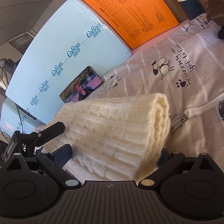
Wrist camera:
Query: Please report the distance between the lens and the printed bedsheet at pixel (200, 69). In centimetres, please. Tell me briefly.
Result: Around 15cm.
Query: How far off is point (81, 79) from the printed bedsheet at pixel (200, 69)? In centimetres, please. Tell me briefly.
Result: About 35cm apart.
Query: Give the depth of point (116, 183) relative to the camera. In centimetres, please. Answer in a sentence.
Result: The depth is 6cm.
